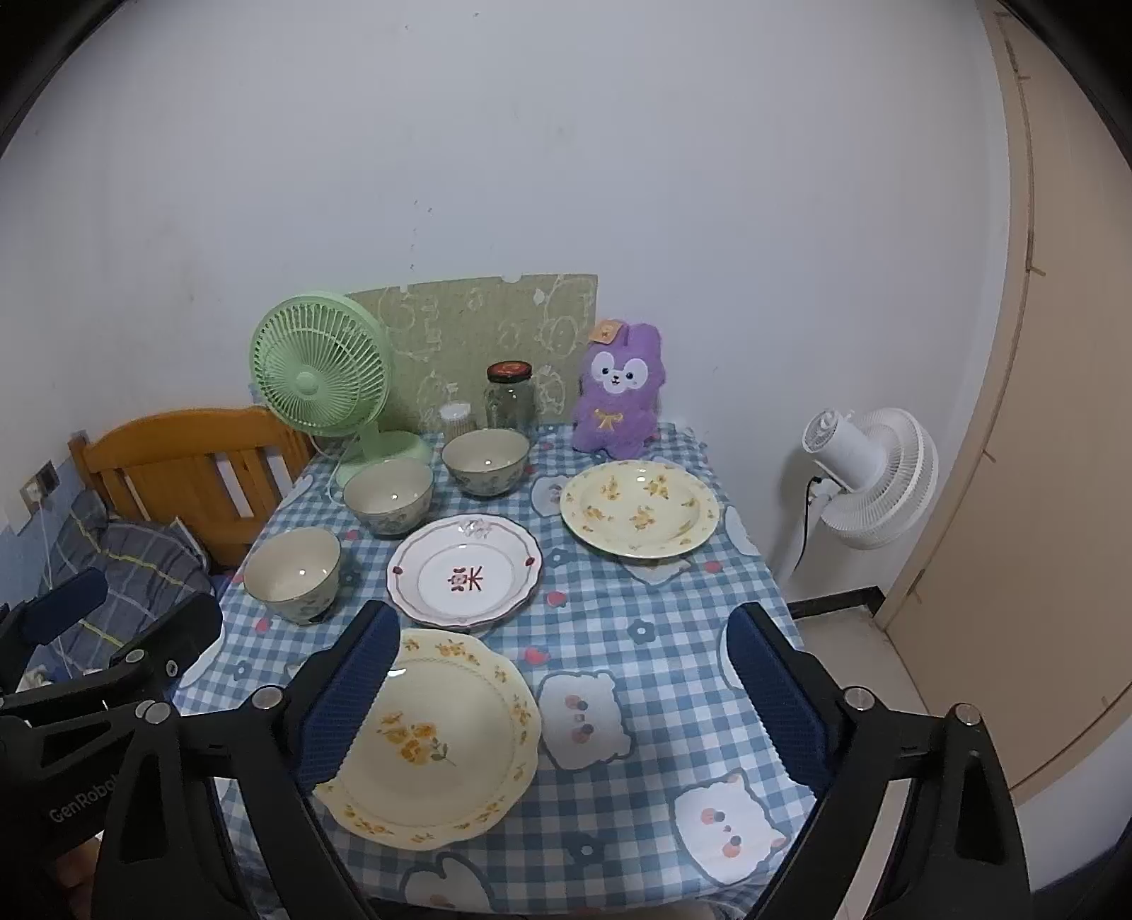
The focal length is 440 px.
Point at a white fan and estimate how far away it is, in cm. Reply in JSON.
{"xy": [878, 458], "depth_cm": 65.2}
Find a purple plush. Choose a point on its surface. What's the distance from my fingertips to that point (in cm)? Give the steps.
Where the fingertips would meet: at (566, 606), depth ≈ 12.9 cm
Purple plush: at (622, 375), depth ≈ 66.5 cm
Ahead = object depth − fingertip depth = 66.5 − 12.9 = 53.6 cm
Right of the fingertips ≈ 9.3 cm
Down from the fingertips ≈ -21.0 cm
Distance = √(ahead² + right² + down²) = √(53.6² + 9.3² + (-21.0)²) = 58.3 cm
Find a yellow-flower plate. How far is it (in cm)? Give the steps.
Location: (634, 509)
Edge pixels: (559, 505), (719, 513)
Span in pixels = √((719 − 559)² + (513 − 505)²) = 160 px
True span ≈ 20.8 cm
Distance = focal length × true span / span in pixels = 440 × 20.8 / 160 = 57.2 cm
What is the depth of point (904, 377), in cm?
77.5
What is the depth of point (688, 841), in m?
0.250
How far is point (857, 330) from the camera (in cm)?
71.4
